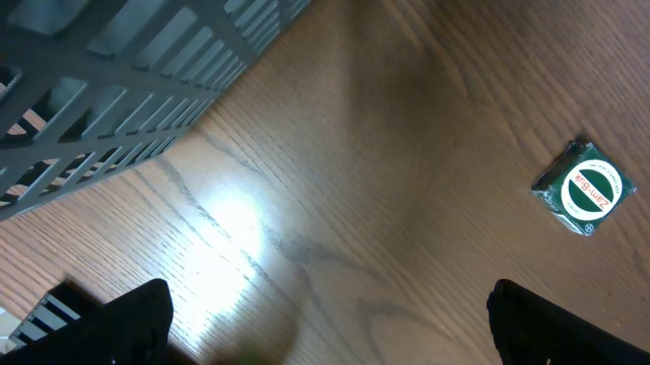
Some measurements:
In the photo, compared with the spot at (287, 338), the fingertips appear higher.
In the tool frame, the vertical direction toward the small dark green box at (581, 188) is down.
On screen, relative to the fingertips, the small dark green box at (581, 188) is higher.
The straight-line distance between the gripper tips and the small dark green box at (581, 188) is 31.0 cm.
